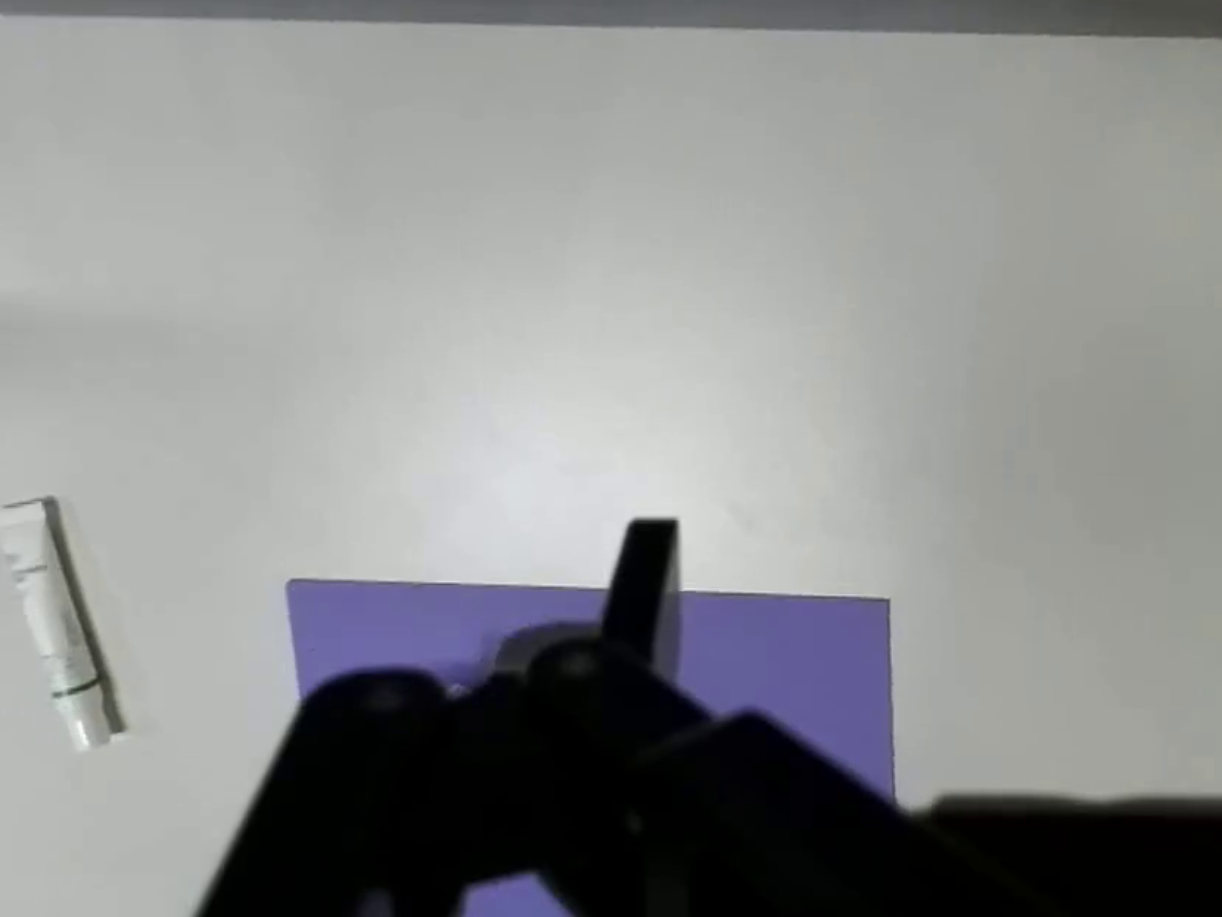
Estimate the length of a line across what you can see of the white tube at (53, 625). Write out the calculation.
Actual size ≈ 14.3 cm
Edges: (17, 503), (90, 747)
Size in the image = √((90 − 17)² + (747 − 503)²) = 255 px
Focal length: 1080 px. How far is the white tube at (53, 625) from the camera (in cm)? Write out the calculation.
Depth = focal length × actual size ÷ size in the image = 1080 × 14.3 ÷ 255 = 60.6 cm
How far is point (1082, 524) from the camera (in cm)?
51.6
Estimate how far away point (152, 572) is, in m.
0.599
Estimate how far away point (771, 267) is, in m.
0.510
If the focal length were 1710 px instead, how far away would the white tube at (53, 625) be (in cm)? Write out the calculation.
Depth = focal length × actual size ÷ size in the image = 1710 × 14.3 ÷ 255 = 95.9 cm
